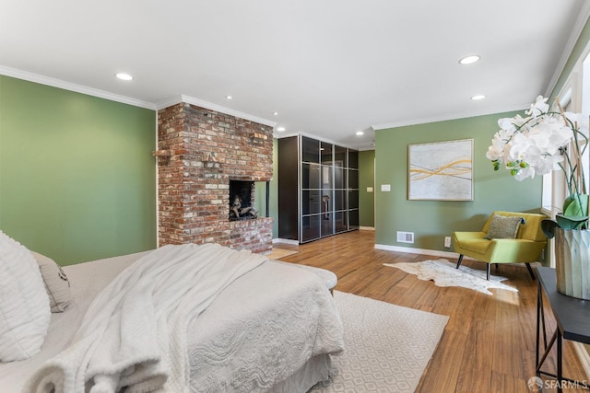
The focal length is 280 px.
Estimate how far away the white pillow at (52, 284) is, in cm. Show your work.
Opposite edges: (40, 253), (59, 312)
Physical span ≈ 27.9 cm
Span in pixels = √((59 − 40)² + (312 − 253)²) = 62 px
Depth = focal length × physical span ÷ span in pixels = 280 × 27.9 ÷ 62 = 126.0 cm
